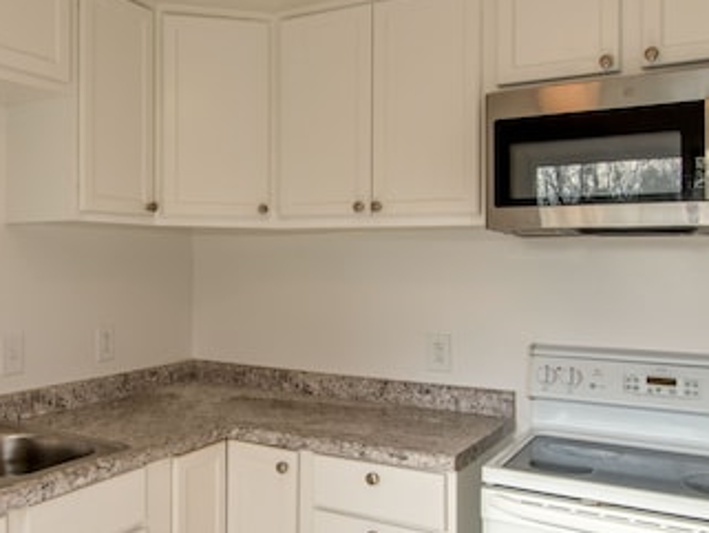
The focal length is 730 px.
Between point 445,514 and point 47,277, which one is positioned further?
point 47,277

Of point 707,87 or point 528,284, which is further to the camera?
point 528,284

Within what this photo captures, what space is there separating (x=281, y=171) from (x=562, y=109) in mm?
903

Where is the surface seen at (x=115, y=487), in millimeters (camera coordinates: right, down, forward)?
(-603, 557, 1752)

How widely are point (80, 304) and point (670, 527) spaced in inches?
73.9

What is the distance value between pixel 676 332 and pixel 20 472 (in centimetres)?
193

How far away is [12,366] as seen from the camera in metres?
2.15

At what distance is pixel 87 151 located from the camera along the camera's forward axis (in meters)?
2.09

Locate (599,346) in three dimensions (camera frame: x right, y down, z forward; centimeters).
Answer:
(73, 25, 230)

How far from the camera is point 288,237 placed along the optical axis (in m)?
2.82

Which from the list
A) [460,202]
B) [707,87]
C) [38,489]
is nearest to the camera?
[38,489]

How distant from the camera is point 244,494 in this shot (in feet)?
7.08

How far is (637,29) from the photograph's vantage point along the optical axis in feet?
6.64

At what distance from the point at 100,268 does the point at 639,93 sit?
1.76m

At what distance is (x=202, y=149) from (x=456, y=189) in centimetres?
83

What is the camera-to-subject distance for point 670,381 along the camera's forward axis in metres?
2.15

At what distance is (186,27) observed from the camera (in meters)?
2.41

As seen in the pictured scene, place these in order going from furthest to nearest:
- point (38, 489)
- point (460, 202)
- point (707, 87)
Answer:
point (460, 202) > point (707, 87) > point (38, 489)

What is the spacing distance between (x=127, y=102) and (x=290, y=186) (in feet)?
1.89

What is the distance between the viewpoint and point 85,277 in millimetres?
2473

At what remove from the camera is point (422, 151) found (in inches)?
88.8

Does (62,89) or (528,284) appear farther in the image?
(528,284)

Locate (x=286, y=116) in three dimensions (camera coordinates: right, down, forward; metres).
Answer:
(-0.23, -0.49, 2.46)
